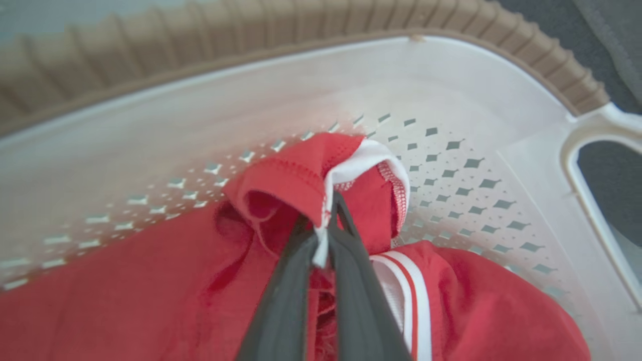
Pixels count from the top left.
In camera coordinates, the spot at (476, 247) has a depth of 139mm.
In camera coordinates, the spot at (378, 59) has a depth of 81mm.
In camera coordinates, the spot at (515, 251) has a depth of 122mm.
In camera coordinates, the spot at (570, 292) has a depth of 107mm.
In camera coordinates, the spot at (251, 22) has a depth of 54mm.
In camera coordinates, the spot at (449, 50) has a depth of 81mm.
